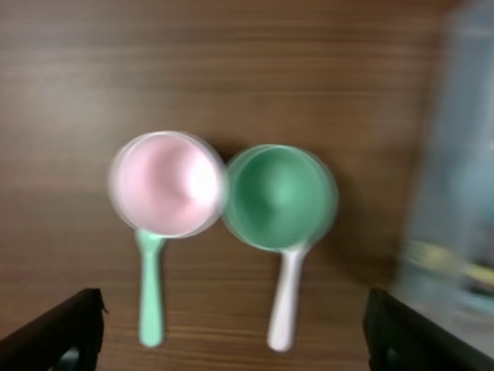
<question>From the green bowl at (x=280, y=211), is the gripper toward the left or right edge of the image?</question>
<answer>left</answer>
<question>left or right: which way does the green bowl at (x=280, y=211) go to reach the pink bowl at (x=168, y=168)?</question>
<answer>left</answer>
